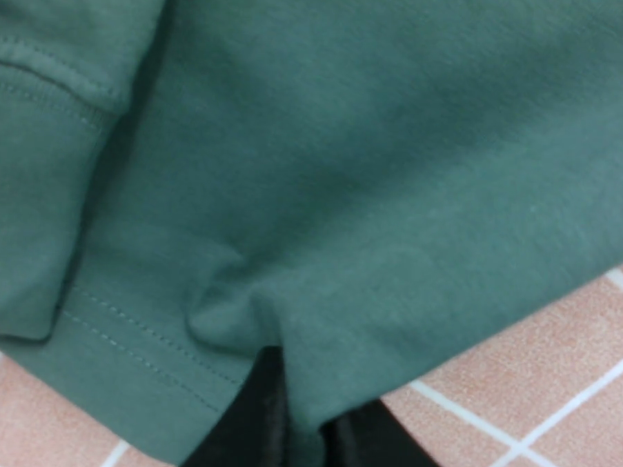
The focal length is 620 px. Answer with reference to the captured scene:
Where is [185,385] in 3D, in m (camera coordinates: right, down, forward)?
(-0.028, 0.034, 0.138)

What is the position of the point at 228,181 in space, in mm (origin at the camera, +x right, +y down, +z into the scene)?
(-17, -11, 126)

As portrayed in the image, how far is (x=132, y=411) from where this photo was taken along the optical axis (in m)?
0.14

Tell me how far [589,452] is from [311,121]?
0.11 metres

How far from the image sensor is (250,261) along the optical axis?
4.98 inches

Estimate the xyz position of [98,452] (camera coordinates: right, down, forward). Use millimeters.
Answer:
(-55, 57, 160)

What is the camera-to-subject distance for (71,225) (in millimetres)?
130

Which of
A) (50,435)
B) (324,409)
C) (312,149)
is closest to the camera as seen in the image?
(324,409)

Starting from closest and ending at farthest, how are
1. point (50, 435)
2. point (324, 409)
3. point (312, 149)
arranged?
point (324, 409)
point (312, 149)
point (50, 435)

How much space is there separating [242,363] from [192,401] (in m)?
0.02

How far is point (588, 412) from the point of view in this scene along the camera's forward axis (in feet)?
0.51

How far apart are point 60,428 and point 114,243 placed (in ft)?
0.20

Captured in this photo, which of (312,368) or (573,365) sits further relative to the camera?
(573,365)

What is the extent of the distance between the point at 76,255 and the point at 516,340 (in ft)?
0.33

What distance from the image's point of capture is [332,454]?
0.285ft

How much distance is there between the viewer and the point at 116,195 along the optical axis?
5.05 inches

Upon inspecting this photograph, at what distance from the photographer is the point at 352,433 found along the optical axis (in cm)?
8.4

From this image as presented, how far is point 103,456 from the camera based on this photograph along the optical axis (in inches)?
6.34

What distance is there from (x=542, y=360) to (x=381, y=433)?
0.256ft

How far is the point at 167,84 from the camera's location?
0.401 feet
